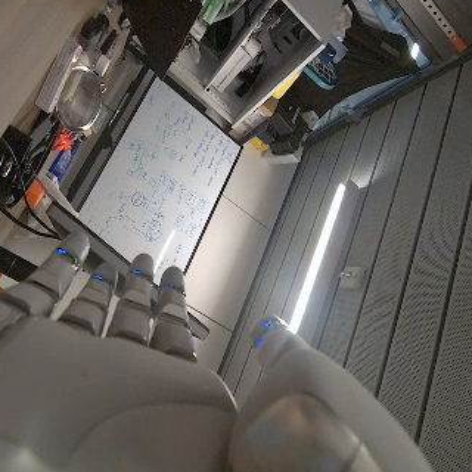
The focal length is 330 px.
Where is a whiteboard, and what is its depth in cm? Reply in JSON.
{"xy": [157, 191], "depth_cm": 207.2}
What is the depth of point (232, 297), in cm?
249.5
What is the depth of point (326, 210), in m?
2.220
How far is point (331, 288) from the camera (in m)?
1.902
